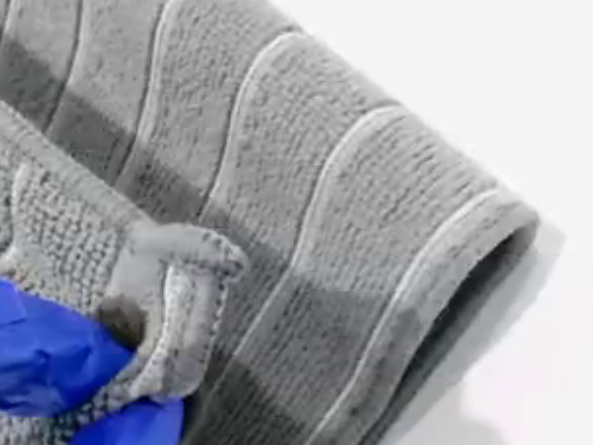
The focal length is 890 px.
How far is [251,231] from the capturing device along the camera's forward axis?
176mm

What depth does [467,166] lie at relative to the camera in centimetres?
15.7

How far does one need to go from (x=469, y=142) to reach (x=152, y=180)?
6.8 cm

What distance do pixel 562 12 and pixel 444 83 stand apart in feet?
0.075

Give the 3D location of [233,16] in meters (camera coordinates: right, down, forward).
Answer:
(-0.013, -0.041, 0.183)

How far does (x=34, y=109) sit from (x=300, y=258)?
0.082m

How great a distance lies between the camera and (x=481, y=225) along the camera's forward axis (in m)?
0.151

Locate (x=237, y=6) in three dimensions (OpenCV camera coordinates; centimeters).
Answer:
(-1.2, -4.3, 18.3)

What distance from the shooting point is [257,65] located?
17.9 cm

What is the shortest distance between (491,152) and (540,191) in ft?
0.037

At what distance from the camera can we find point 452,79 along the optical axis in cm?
16.6

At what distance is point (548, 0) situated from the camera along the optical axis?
0.514 ft

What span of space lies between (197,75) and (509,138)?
0.065 metres

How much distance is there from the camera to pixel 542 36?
15.8cm

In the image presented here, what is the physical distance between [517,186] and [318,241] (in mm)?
37

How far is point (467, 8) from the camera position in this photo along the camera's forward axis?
0.537 feet

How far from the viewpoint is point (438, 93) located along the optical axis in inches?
6.60

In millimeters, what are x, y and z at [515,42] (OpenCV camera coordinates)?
(38, -31, 160)
